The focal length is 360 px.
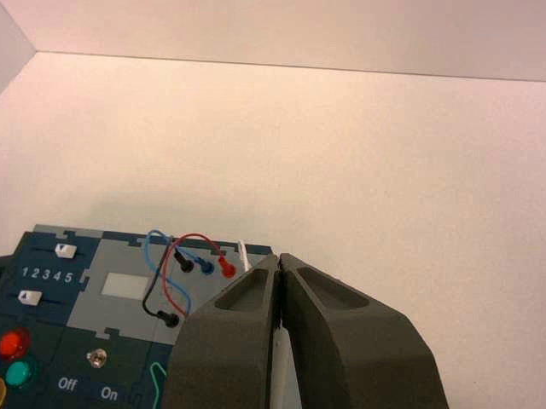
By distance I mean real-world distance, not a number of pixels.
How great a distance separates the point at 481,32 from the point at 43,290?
62.4 cm

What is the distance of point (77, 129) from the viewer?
2.081 feet

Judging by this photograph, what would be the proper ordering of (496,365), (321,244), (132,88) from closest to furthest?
(496,365), (321,244), (132,88)

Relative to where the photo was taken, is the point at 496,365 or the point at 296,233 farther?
the point at 296,233

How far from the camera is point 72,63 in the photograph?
74.4 cm

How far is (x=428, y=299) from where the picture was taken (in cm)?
39.7

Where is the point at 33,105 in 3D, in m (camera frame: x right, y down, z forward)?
(-0.473, -0.197, 0.693)

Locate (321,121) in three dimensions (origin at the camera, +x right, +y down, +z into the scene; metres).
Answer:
(0.072, -0.125, 0.550)

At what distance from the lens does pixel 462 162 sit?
475 millimetres

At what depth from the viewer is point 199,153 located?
21.92 inches

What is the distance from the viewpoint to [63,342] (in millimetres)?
348

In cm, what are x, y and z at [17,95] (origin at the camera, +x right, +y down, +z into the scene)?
(-52.5, -22.4, 71.8)

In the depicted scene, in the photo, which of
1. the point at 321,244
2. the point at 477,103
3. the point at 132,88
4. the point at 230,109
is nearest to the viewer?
the point at 321,244

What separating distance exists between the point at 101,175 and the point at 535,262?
1.945ft

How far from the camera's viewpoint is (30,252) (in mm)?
405

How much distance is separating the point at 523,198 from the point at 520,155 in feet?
0.21

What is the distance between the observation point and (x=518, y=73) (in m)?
0.52

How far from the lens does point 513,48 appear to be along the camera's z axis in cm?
49.5

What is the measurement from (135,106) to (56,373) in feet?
1.50

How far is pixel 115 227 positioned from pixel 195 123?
21.0cm

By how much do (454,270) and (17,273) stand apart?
0.49 meters

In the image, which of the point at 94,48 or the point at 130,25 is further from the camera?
the point at 94,48

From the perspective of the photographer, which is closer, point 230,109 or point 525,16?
point 525,16
